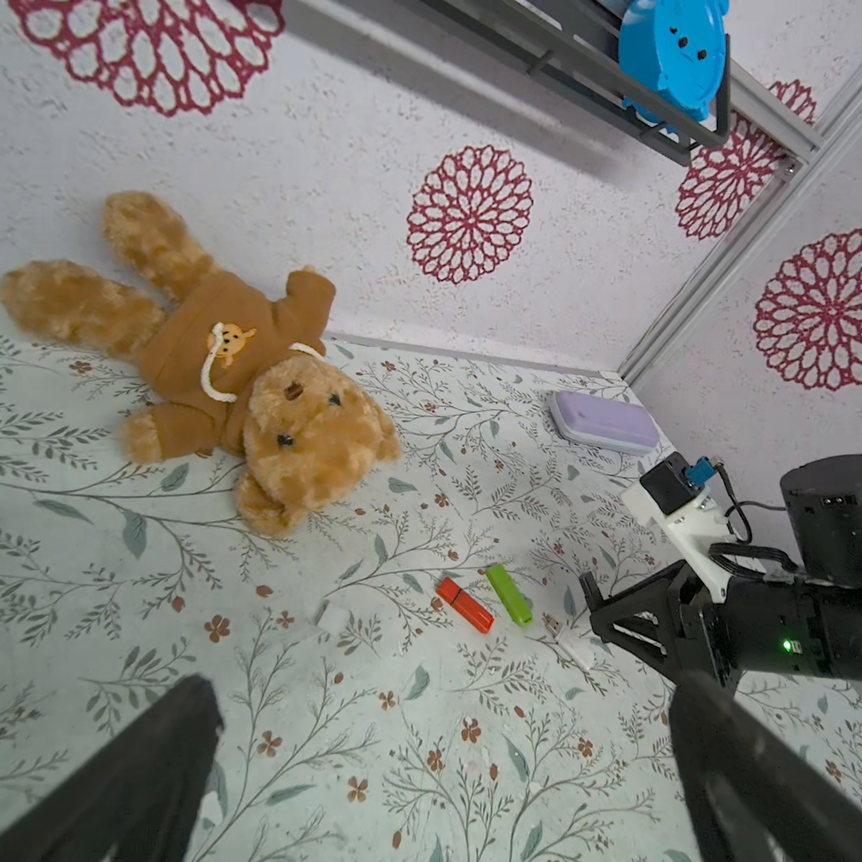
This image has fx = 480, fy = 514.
Operator: whats the distance to the drives at (x=467, y=608) from the gripper fingers
I need it in m. A rough figure will do.
Robot: Around 0.34 m.
Operator: how far do the fingers have to go forward to get to the small white cap at (x=333, y=615)
I need it in m. A rough figure will do.
Robot: Around 0.21 m.
Operator: Horizontally speaking, is the small white cap at (x=333, y=615) right of the tool tip?
Robot: No.
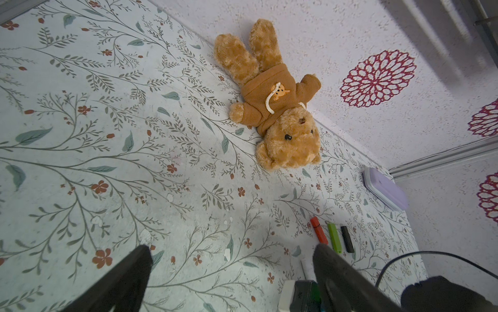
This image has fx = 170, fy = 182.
Operator: whats the distance to the white stick at (x=305, y=265) from the gripper fingers
I need it in m. A rough figure will do.
Robot: Around 0.30 m.
